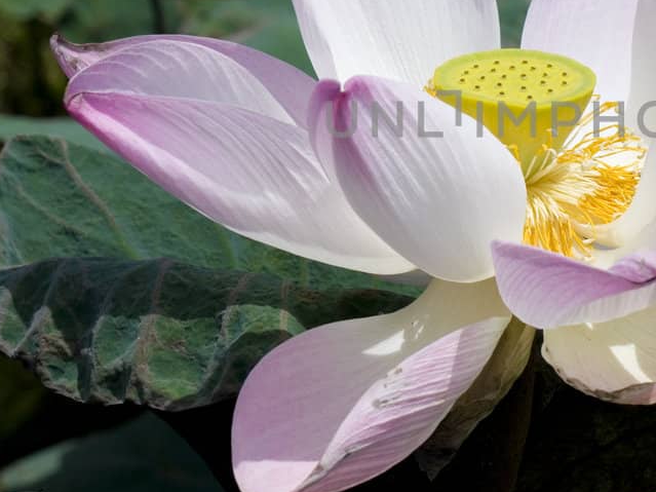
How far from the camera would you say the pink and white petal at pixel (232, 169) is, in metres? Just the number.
0.473
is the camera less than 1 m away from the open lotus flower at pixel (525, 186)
Yep.
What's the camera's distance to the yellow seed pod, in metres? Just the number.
0.505
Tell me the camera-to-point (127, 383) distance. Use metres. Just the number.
0.496
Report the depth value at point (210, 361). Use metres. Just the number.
0.501
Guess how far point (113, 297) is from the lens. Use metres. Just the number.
0.507
